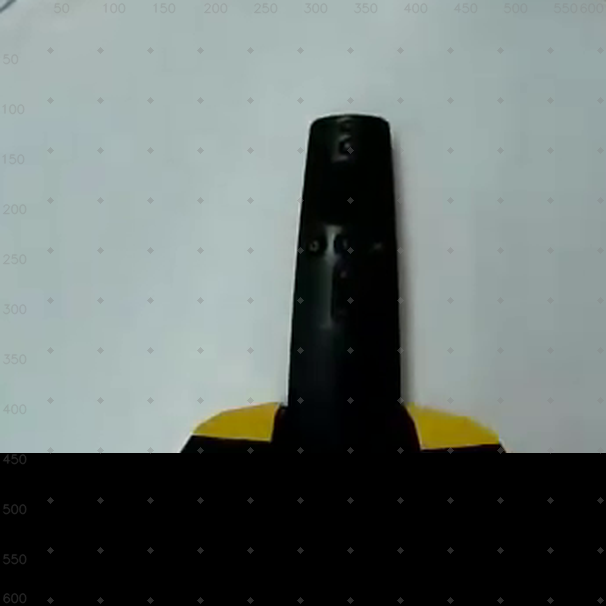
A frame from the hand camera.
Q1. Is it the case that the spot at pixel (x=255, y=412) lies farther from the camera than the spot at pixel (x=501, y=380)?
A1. No

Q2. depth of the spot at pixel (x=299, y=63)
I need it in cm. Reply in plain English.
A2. It's about 20.5 centimetres away.

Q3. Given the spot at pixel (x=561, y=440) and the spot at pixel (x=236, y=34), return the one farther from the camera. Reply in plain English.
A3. The spot at pixel (x=236, y=34) sits farther back.

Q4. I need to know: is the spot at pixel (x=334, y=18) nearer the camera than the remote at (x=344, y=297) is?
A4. No

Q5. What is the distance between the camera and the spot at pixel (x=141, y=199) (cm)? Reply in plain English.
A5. Depth: 17.6 centimetres.

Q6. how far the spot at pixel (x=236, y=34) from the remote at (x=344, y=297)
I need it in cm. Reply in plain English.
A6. Close to 20.0 centimetres.

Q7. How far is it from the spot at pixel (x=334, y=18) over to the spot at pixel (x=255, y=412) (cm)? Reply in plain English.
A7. About 23.5 centimetres, straight-line.

